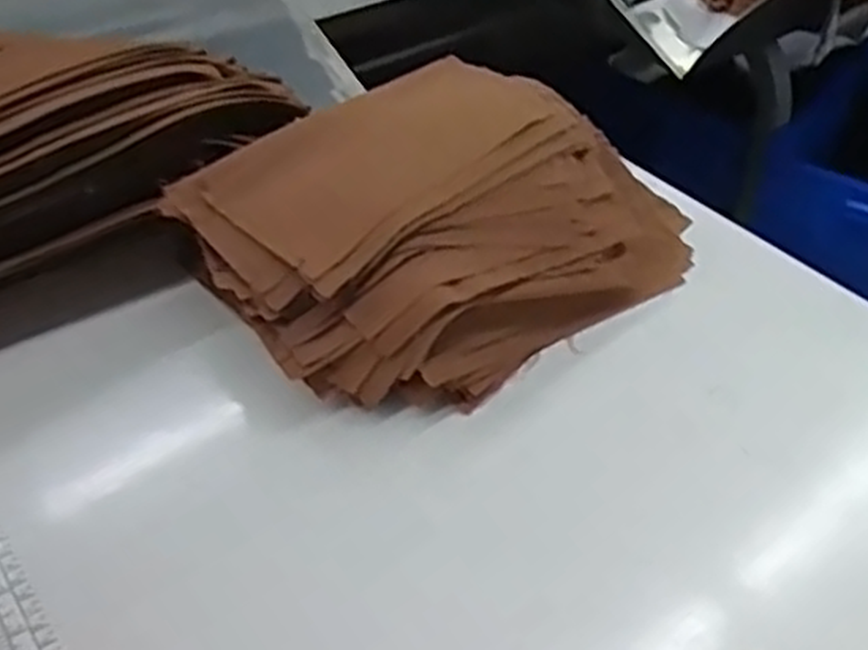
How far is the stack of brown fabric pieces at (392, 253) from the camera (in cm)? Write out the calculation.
Opposite edges: (259, 339), (604, 137)
True span ≈ 25.1 cm
Span in pixels = √((604 - 259)² + (339 - 137)²) = 400 px
Focal length ≈ 940 px
Depth = focal length · true span / span in pixels = 940 · 25.1 / 400 = 59.0 cm
